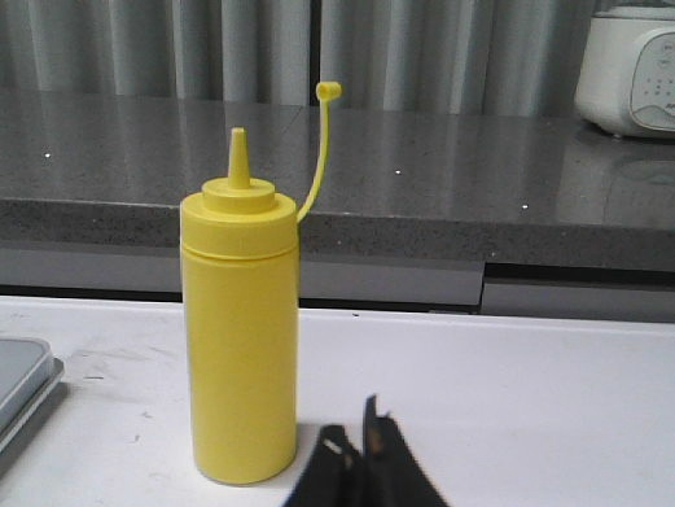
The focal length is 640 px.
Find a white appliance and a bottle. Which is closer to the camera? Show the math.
White appliance: at (662, 66), depth ≈ 84.7 cm
Bottle: at (242, 342), depth ≈ 33.7 cm
Depths: 33.7 < 84.7
Closer: bottle
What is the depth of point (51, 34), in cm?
109.4
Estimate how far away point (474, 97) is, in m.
1.138
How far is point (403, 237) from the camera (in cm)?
56.3
